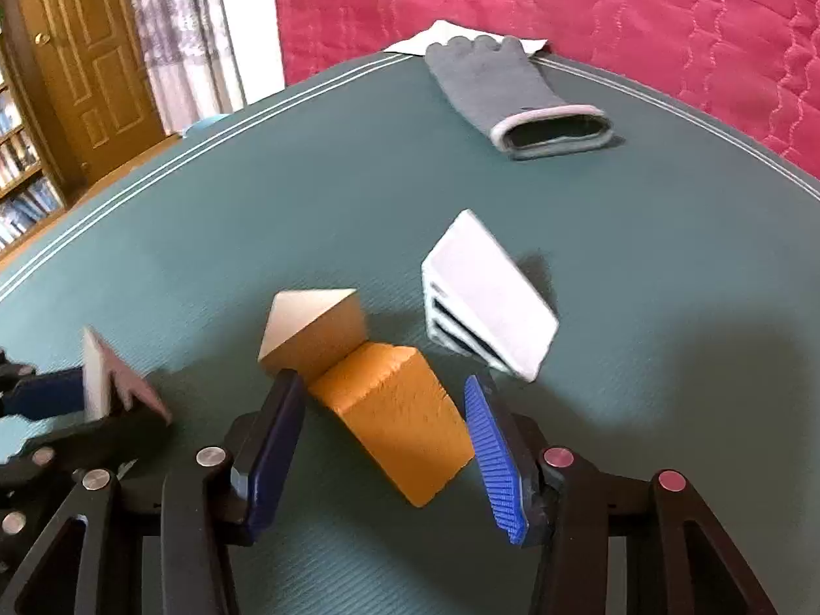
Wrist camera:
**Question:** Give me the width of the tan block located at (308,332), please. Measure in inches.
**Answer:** 1.3 inches

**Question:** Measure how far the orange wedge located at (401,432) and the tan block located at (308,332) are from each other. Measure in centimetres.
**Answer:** 4.0 centimetres

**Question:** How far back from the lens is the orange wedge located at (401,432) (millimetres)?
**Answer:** 108 millimetres

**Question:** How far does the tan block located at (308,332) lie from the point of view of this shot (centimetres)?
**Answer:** 11.8 centimetres

